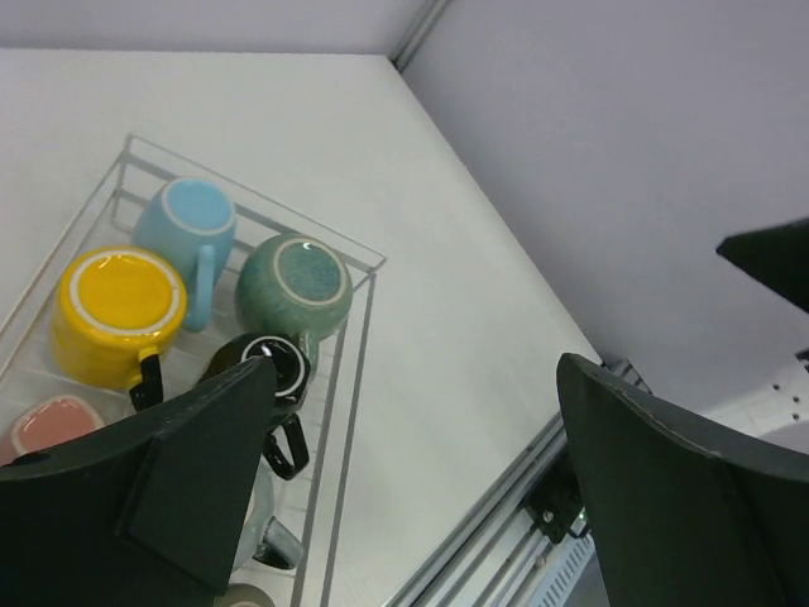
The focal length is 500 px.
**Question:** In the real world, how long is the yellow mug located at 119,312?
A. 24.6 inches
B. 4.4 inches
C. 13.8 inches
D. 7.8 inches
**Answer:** B. 4.4 inches

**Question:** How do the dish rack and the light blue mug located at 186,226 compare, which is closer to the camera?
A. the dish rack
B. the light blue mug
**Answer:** B. the light blue mug

